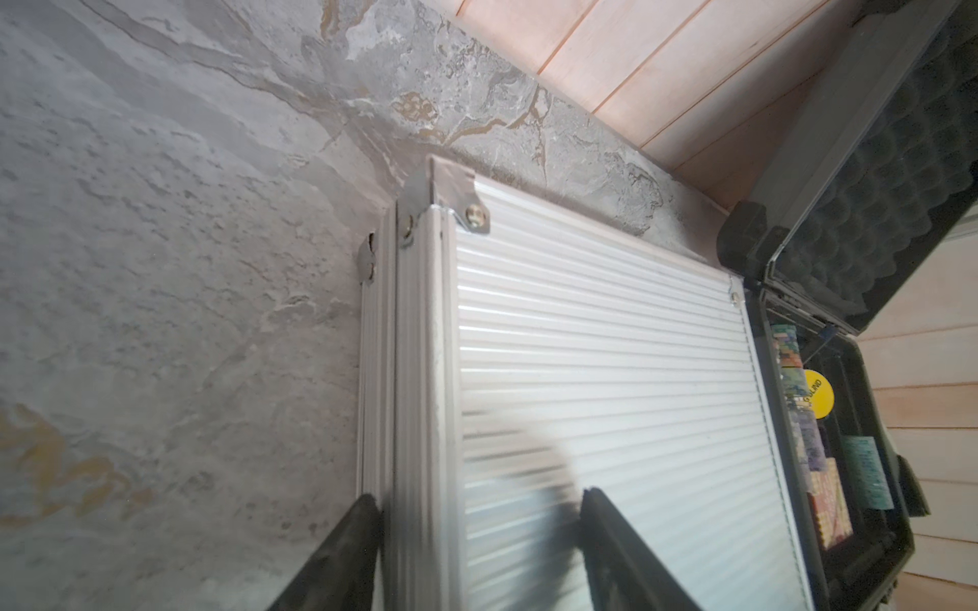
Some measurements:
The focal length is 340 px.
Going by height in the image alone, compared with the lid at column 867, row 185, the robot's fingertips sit lower.
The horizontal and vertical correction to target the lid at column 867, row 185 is 12.7 inches to the right and 1.9 inches up.
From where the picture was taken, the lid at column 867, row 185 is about 11.2 inches away.
